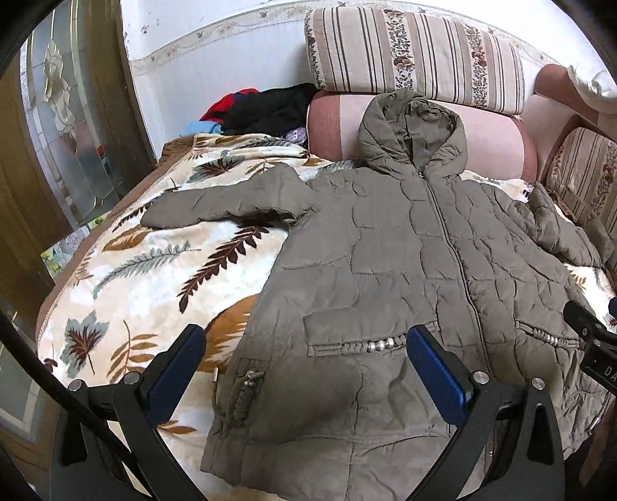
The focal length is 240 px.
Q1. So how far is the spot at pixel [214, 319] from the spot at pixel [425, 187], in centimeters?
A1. About 45.8 centimeters

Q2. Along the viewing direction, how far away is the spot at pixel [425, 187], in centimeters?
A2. About 43.9 centimeters

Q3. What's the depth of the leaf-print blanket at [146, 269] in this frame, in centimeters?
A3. About 35.0 centimeters

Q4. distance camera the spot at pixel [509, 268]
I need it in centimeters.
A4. About 26.4 centimeters

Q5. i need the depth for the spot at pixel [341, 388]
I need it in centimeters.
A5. About 18.8 centimeters

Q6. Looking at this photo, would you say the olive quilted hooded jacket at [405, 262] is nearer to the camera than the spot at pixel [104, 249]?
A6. Yes

